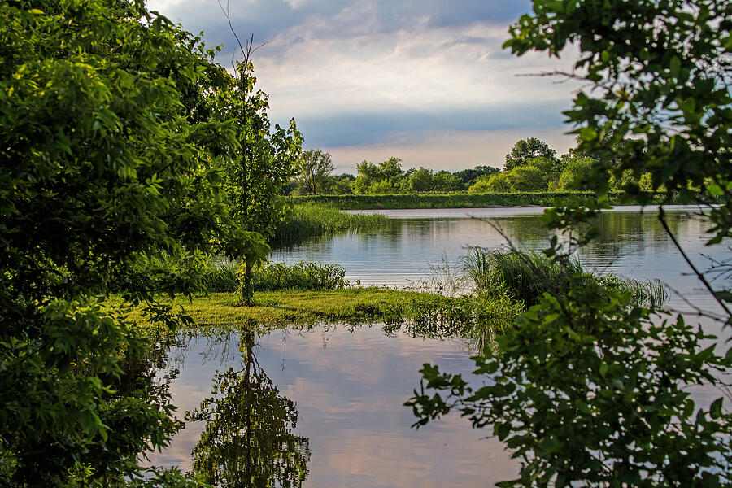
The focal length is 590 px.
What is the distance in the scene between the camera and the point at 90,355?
3.01 m

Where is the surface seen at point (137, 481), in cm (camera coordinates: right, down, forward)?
(-140, 146, 364)

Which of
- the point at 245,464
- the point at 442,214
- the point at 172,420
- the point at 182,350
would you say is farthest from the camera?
the point at 442,214

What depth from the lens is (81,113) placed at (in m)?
2.43

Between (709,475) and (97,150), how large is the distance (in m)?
2.66

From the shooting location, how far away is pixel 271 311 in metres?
10.6

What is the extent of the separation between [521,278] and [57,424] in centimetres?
992

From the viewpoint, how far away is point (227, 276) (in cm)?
1364

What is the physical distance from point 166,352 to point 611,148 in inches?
303

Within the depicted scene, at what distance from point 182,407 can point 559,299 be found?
5161 mm

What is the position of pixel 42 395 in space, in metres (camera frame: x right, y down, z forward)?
(-1.47, 0.69, 2.70)

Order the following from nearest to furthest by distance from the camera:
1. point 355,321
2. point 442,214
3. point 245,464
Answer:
point 245,464 < point 355,321 < point 442,214

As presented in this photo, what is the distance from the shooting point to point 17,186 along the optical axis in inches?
105

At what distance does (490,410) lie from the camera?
2088mm

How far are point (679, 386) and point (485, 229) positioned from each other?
27.0 metres

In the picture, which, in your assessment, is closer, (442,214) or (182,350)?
(182,350)

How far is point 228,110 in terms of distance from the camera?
10.6 meters

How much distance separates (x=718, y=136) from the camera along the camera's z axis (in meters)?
1.67

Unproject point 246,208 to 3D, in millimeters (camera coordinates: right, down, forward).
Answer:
(-2167, -643, 10781)

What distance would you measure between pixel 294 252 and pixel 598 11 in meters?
20.9

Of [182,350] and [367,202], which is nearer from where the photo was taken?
[182,350]

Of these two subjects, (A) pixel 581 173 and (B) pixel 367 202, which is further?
(B) pixel 367 202

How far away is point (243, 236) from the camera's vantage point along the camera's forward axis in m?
3.86
